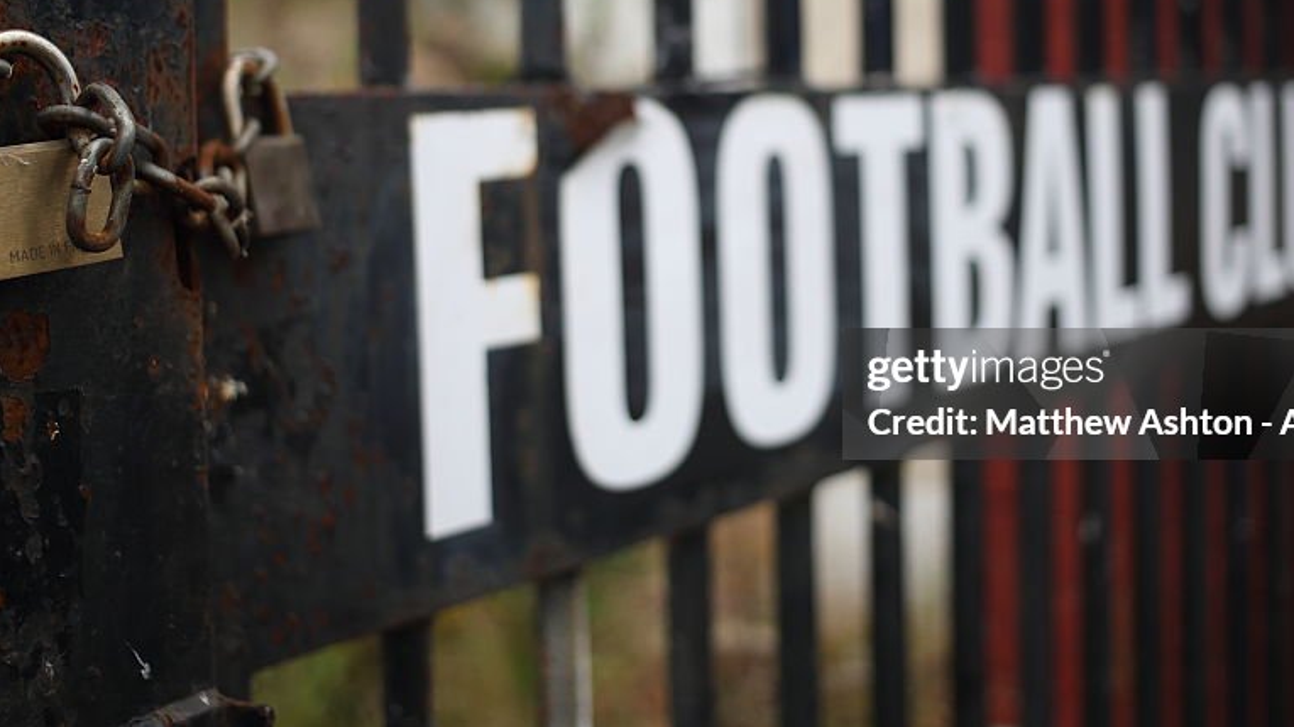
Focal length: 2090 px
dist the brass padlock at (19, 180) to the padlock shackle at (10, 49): 44 millimetres
